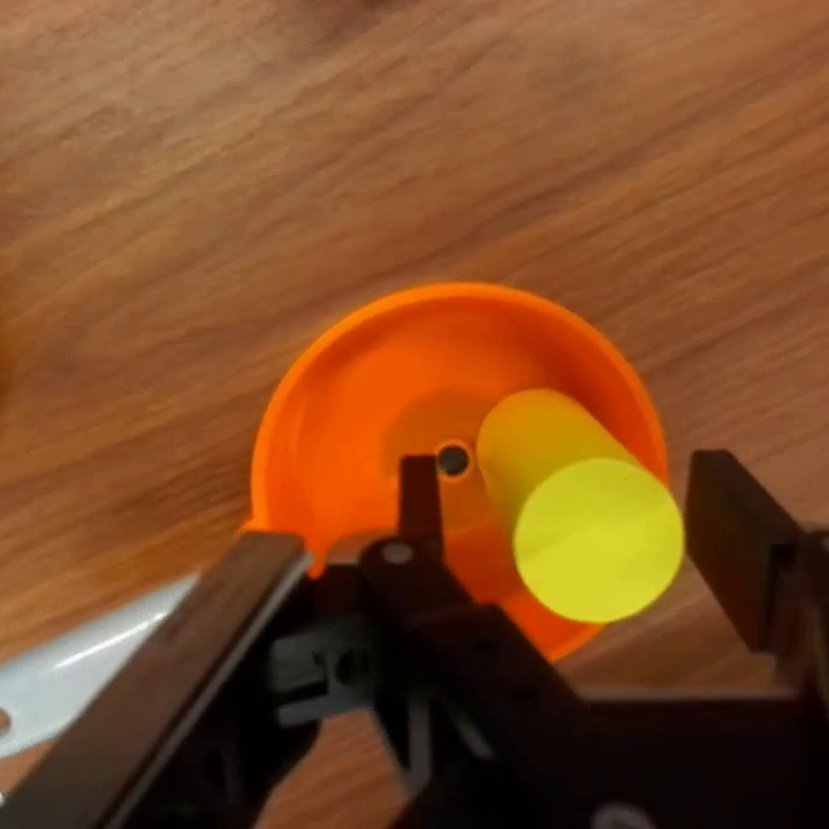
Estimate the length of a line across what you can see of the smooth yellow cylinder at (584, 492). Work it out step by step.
Actual span ~ 2.6 cm
Edges: (516, 562), (626, 451)
Span in the image = sqrt((626 - 516)**2 + (562 - 451)**2) = 156 px
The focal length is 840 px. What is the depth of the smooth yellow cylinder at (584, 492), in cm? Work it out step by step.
Distance = focal length * actual span / span in the image = 840 * 2.6 / 156 = 14.0 cm
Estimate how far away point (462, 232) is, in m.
0.199
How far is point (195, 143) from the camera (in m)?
0.194
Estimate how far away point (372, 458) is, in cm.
20.3
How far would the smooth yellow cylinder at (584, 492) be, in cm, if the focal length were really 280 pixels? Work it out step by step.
Distance = focal length * actual span / span in the image = 280 * 2.6 / 156 = 4.7 cm
